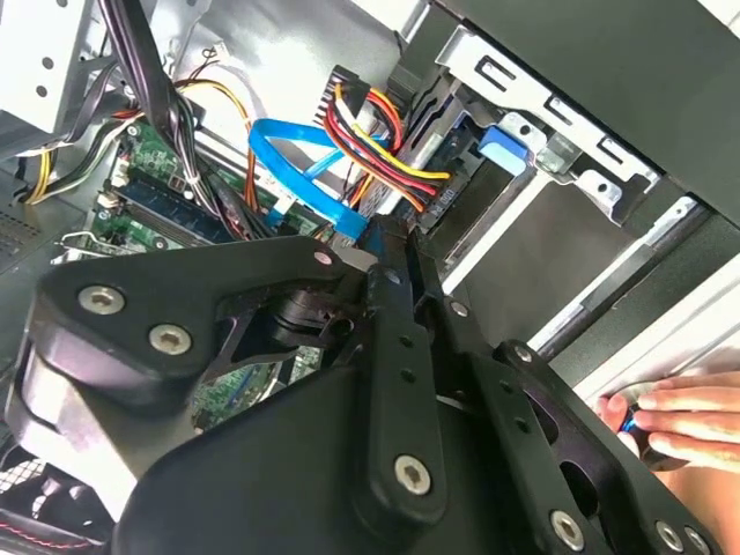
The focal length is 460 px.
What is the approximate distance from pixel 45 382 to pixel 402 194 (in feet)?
0.413

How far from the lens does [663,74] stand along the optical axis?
129 mm

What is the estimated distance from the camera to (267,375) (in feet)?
1.118

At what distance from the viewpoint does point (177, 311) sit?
0.244 ft

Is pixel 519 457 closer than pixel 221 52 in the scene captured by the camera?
Yes

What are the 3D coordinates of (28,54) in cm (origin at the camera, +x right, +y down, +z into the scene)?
(-10.8, -7.0, 14.5)

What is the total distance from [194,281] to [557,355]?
147 millimetres

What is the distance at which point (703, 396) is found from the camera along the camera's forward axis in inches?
14.18

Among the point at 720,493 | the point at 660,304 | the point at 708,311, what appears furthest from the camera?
the point at 720,493

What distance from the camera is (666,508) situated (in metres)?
0.083

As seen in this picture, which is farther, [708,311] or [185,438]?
[708,311]

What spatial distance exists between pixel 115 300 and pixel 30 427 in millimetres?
26

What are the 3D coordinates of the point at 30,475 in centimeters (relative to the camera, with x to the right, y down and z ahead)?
(-23.6, 14.1, 31.8)

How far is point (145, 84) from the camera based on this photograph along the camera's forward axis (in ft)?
0.603

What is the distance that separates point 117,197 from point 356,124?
0.737 ft

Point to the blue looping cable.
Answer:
[288, 133]

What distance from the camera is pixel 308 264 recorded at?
0.351 ft

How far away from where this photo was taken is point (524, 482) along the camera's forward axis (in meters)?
0.070
